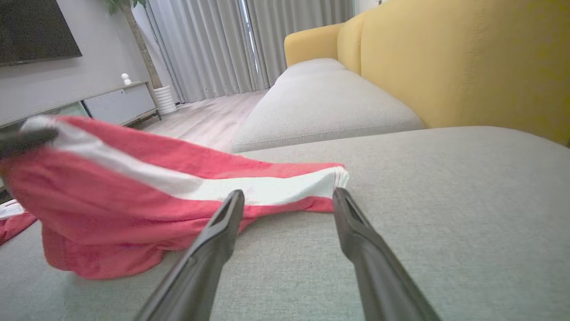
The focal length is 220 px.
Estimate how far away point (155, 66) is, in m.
3.14
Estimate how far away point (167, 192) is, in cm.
21.3
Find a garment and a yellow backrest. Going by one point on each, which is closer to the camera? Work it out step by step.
Garment: at (147, 191), depth ≈ 20.2 cm
Yellow backrest: at (467, 57), depth ≈ 44.7 cm
Compare the depths: 20.2 < 44.7
Answer: garment
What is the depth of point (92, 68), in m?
2.30
